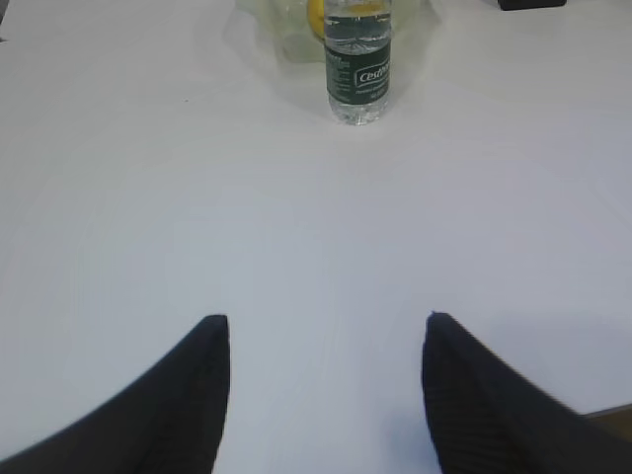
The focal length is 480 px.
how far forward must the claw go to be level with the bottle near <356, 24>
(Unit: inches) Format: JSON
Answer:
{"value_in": 13}
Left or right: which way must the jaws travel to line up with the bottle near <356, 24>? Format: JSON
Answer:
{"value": "right"}
